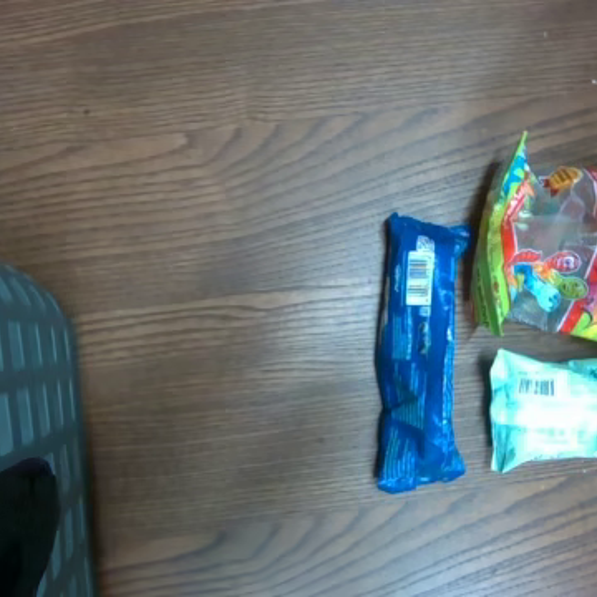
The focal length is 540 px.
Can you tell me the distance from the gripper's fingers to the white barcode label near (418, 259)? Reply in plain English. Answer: Close to 281 mm.
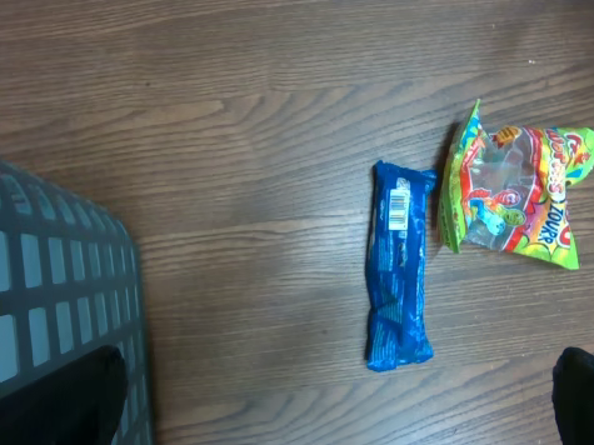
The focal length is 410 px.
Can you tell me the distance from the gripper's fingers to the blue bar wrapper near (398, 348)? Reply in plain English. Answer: Close to 289 mm.
